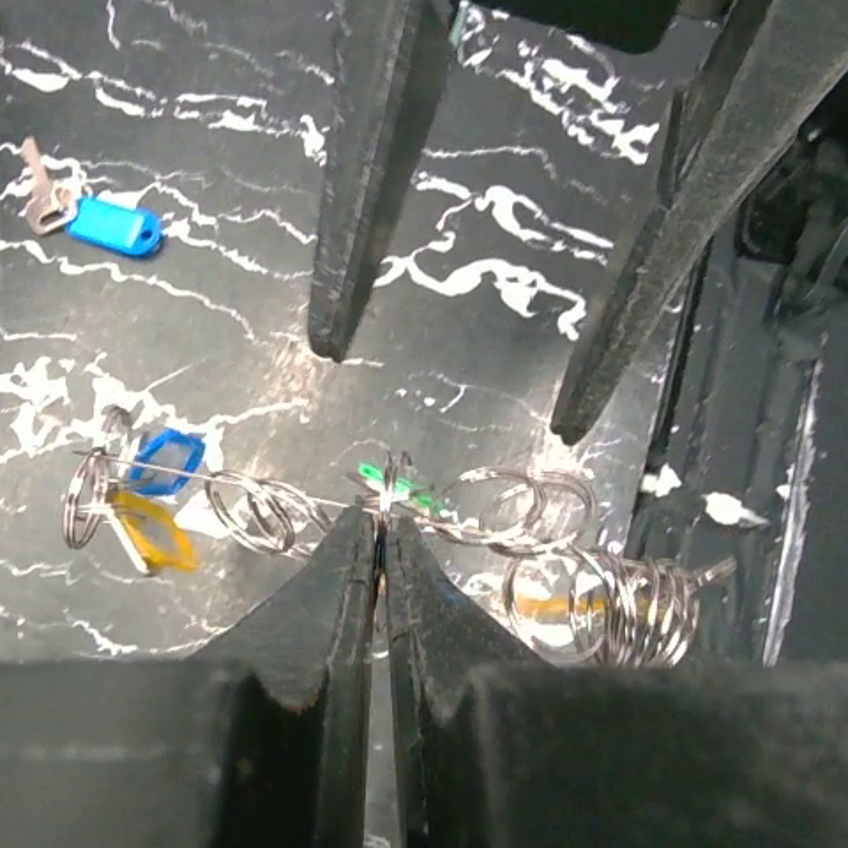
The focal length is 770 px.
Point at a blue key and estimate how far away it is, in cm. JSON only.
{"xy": [121, 228], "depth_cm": 35.8}
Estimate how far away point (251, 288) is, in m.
0.362
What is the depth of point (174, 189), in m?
0.371
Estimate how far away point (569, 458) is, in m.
0.352
